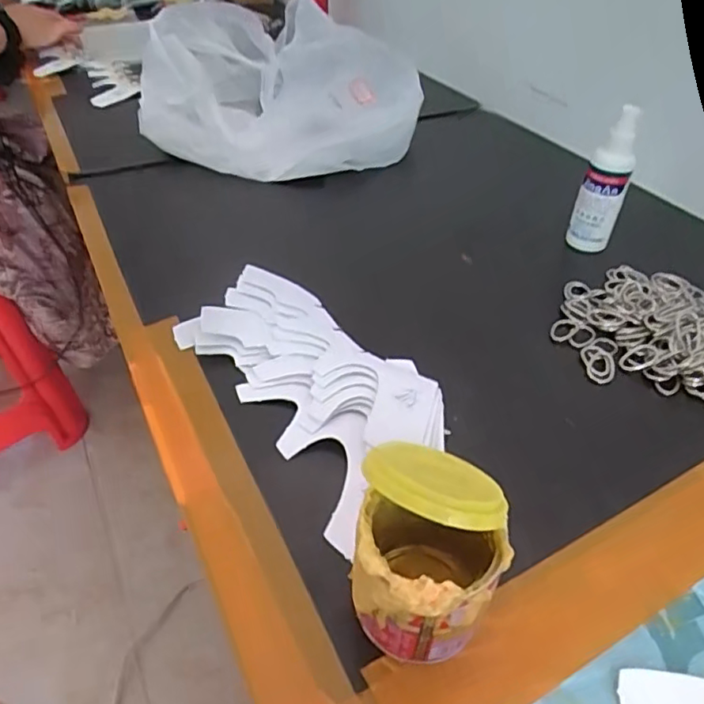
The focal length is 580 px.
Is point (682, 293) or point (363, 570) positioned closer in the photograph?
point (363, 570)

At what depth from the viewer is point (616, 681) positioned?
27.4 centimetres

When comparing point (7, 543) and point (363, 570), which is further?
point (7, 543)

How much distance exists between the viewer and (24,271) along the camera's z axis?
101.1 centimetres

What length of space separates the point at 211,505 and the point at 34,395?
0.946m

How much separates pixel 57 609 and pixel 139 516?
0.198m

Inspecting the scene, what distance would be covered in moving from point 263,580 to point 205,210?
504mm

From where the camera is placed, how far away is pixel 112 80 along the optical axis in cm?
88.0

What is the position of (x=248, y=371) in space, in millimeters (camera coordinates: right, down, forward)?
(-75, 14, 422)

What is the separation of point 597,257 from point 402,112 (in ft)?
0.987

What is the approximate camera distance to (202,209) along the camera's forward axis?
707 mm

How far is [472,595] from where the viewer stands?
0.779ft

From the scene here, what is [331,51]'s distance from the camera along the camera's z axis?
681mm

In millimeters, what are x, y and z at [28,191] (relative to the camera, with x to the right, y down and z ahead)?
(-552, -274, 989)

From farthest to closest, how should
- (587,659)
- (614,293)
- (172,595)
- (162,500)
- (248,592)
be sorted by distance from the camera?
(162,500)
(172,595)
(614,293)
(248,592)
(587,659)

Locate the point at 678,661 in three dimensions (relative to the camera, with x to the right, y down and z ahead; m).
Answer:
(0.160, 0.152, 0.284)

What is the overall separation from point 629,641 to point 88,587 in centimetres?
99.0

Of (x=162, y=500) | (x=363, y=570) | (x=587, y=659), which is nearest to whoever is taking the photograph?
(x=363, y=570)

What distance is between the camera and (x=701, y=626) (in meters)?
0.298

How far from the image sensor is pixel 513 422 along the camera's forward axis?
0.404 metres

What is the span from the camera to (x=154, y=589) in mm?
1024

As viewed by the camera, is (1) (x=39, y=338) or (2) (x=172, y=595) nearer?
(2) (x=172, y=595)

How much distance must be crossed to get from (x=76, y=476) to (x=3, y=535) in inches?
6.28
